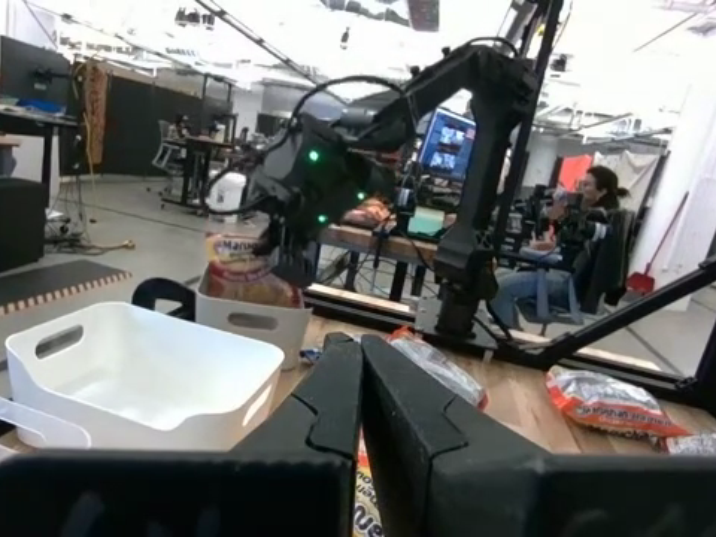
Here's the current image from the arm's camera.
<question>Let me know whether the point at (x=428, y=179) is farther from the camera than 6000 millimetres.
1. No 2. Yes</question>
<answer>1. No</answer>
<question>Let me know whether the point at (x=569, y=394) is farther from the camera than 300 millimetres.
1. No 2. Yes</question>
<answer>2. Yes</answer>
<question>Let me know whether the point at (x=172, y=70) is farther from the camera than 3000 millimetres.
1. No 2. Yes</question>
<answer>2. Yes</answer>
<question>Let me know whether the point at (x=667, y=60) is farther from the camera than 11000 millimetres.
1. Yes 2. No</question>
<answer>2. No</answer>
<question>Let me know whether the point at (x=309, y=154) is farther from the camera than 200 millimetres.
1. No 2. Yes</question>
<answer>2. Yes</answer>
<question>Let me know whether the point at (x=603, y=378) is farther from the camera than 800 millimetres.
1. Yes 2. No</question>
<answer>2. No</answer>
